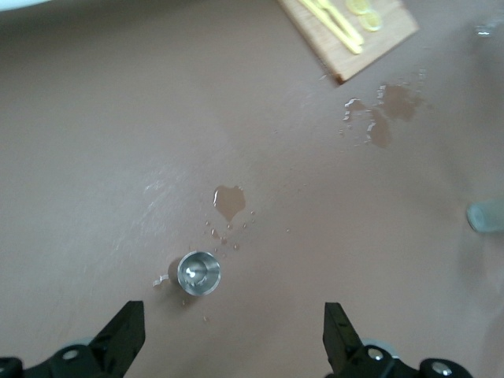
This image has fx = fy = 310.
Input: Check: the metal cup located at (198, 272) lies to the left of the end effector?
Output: Yes.
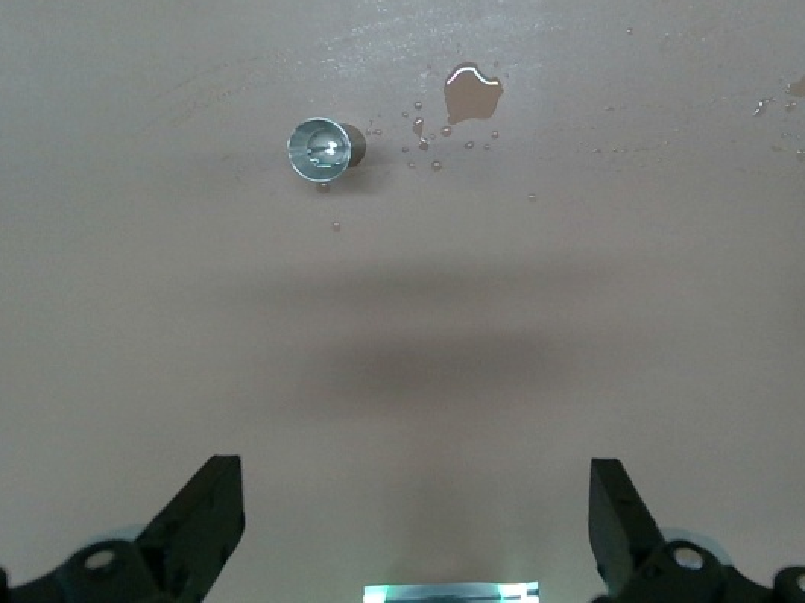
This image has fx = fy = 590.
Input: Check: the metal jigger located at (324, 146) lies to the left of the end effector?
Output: Yes.
